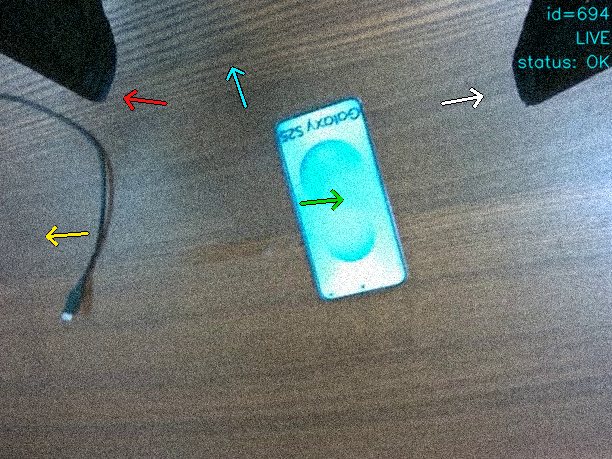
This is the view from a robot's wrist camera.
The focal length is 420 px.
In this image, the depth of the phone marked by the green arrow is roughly 316mm.
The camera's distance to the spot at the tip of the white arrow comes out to 291mm.
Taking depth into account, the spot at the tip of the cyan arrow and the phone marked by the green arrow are 139mm apart.
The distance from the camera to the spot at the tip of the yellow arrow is 398mm.
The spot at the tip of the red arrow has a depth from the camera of 361mm.
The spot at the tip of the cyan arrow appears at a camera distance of 334mm.
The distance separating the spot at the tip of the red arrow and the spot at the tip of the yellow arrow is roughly 156mm.
